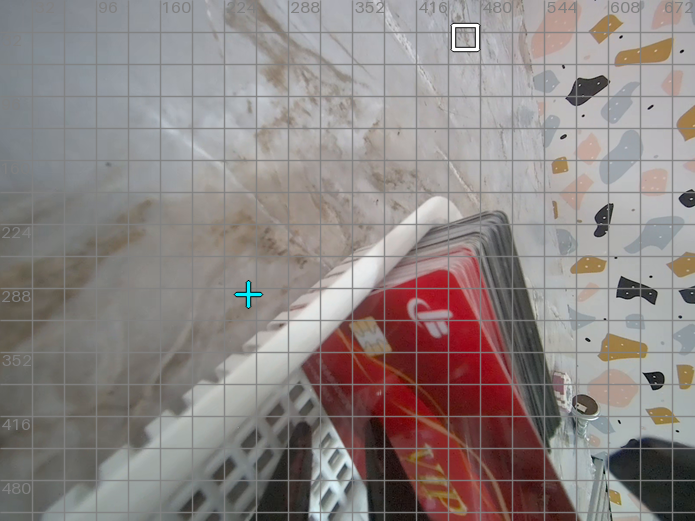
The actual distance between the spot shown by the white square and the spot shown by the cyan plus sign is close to 26 centimetres.
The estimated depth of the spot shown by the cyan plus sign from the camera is 9 centimetres.
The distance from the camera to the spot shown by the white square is 24 centimetres.
